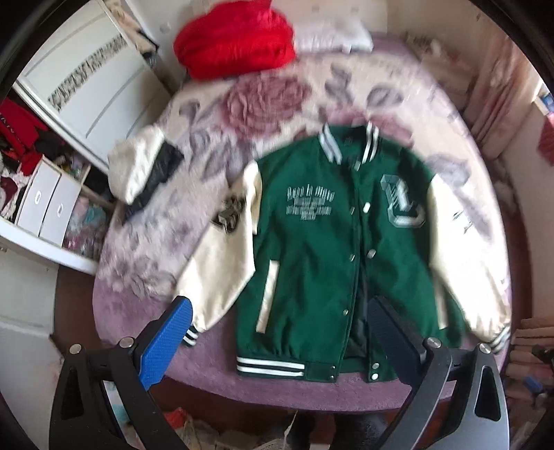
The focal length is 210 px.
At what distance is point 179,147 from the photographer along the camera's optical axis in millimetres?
724

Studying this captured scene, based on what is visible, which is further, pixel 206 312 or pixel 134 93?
pixel 134 93

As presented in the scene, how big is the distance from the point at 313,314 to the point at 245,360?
17.4cm

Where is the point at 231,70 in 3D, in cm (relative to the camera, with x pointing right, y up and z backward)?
(-23.2, 81.3, -79.5)

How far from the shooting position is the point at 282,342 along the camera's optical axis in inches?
15.21

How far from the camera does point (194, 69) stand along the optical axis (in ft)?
2.61

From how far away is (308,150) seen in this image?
554 millimetres

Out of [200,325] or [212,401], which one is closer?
[200,325]

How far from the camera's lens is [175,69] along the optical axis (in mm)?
1310

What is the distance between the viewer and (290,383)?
37.1 cm

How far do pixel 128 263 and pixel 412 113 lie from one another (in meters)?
1.13

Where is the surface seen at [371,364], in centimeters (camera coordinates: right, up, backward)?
(19.0, -26.5, -34.5)

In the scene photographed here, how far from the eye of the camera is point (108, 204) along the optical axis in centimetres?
118.1

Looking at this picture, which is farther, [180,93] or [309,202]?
[180,93]

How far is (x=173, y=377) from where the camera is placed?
0.42 metres

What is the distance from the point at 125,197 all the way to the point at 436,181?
942 millimetres

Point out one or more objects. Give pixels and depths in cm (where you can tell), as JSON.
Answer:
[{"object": "floral cover", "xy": [263, 100], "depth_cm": 72.2}, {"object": "white wardrobe", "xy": [83, 80]}, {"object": "green varsity jacket", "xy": [312, 242], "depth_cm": 46.4}]

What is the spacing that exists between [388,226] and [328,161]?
0.773 ft
